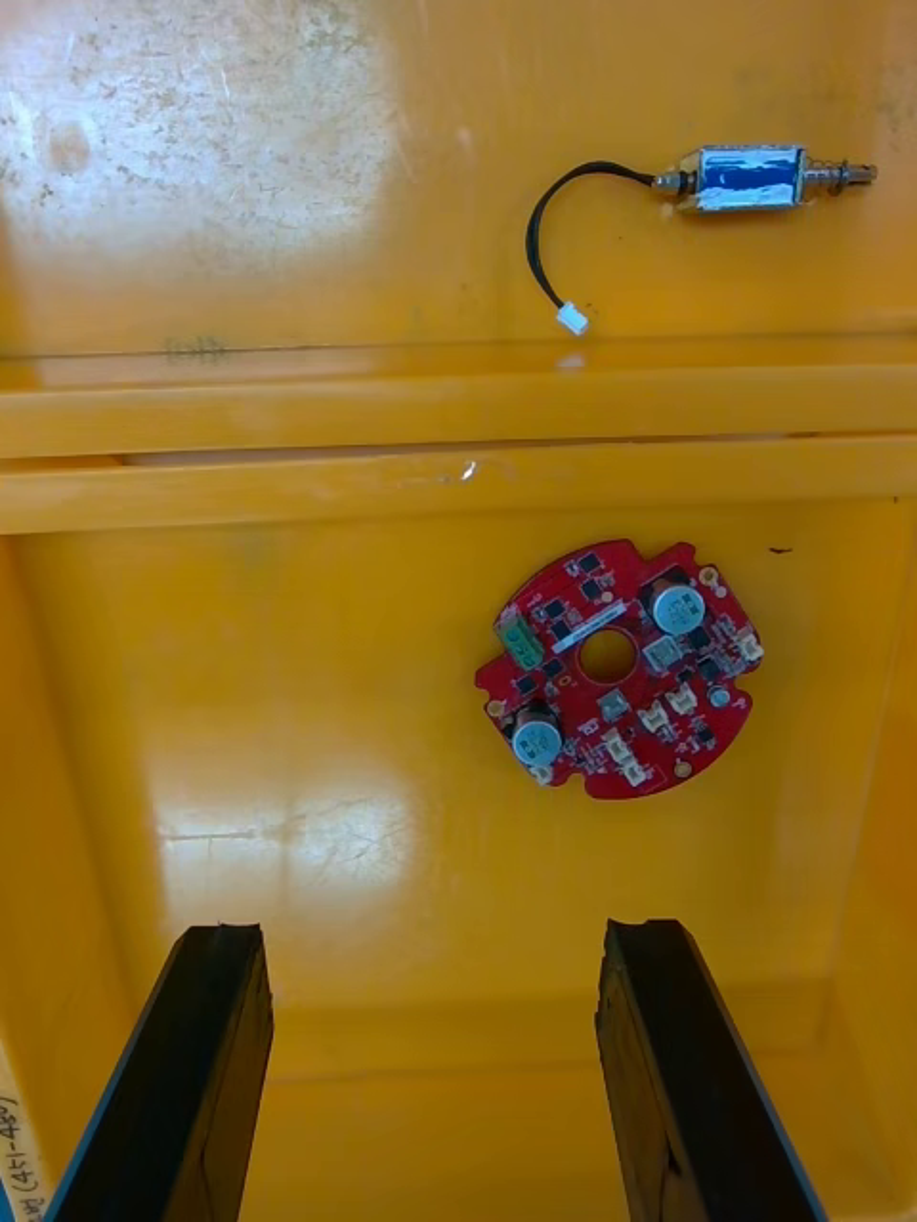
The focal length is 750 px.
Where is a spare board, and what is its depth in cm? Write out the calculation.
Position in the image: (619, 669)
Endpoints: (508, 746), (733, 595)
Span in pixels = sqrt((733 - 508)**2 + (746 - 595)**2) = 271 px
Actual span ~ 9.0 cm
Distance from the camera = focal length * actual span / span in pixels = 750 * 9.0 / 271 = 24.9 cm
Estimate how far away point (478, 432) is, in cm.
17.2
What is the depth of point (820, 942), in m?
0.312
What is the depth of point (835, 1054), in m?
0.318
